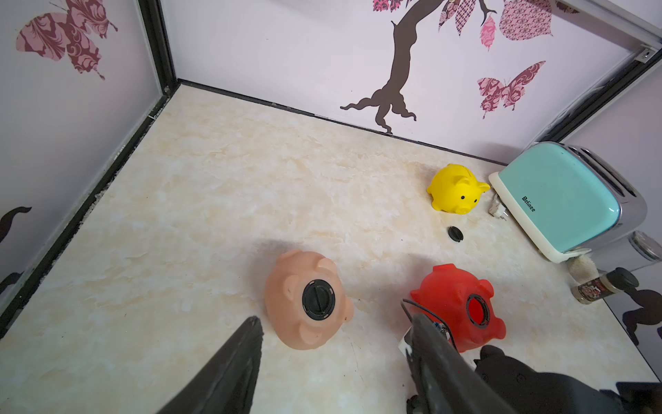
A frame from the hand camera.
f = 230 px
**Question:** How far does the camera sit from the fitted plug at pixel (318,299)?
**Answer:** 286 mm

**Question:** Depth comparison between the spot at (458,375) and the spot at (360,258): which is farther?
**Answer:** the spot at (360,258)

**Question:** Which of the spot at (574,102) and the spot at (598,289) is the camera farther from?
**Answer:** the spot at (574,102)

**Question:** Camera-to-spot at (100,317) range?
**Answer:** 288 mm

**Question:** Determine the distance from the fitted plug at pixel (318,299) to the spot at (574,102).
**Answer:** 996 mm

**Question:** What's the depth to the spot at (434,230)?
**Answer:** 547 mm

